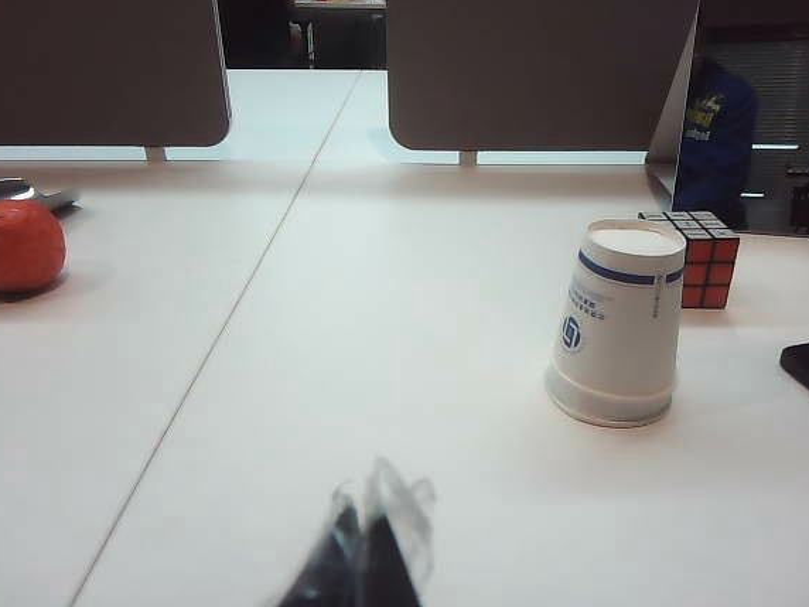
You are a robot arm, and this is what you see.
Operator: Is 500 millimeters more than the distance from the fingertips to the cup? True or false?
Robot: True.
